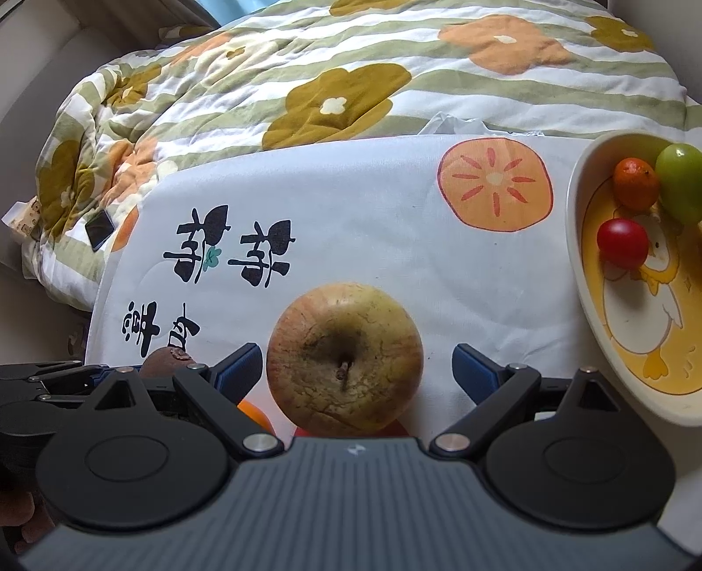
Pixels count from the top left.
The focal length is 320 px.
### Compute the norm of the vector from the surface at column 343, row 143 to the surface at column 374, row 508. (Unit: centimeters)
About 25 cm.

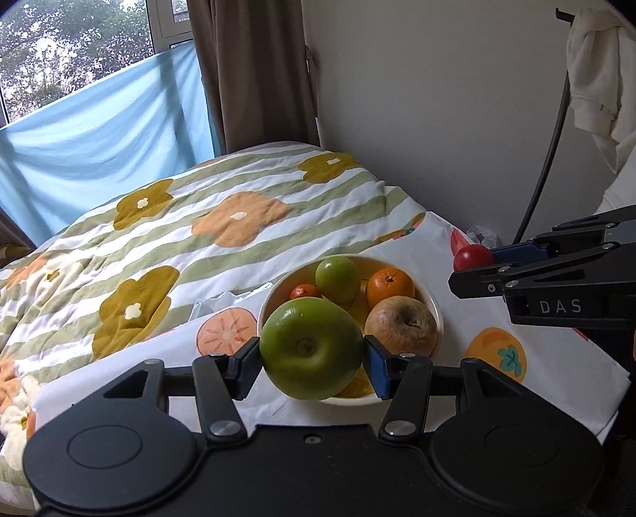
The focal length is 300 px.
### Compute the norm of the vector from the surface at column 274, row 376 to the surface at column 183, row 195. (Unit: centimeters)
About 103 cm.

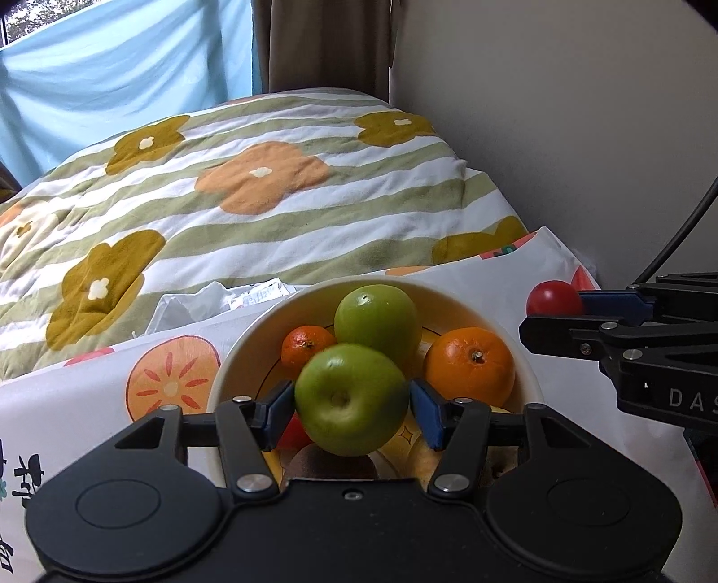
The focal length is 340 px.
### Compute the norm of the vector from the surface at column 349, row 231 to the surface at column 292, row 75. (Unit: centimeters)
About 92 cm.

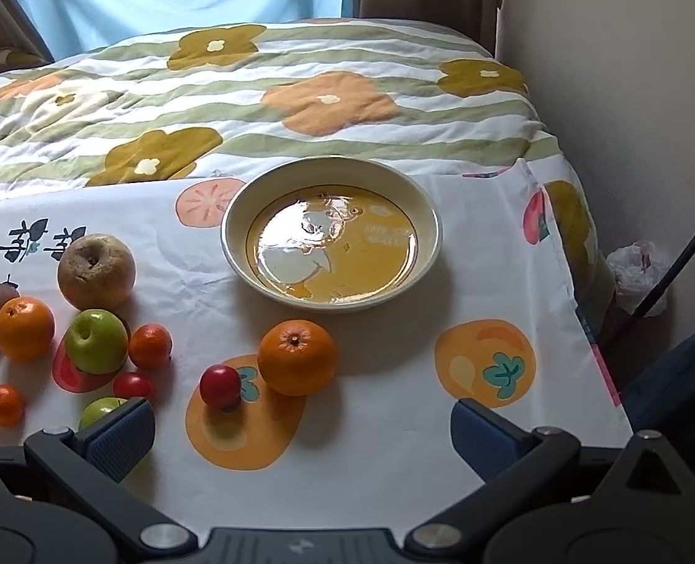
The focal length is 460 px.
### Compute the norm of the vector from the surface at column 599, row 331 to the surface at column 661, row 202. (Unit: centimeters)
About 29 cm.

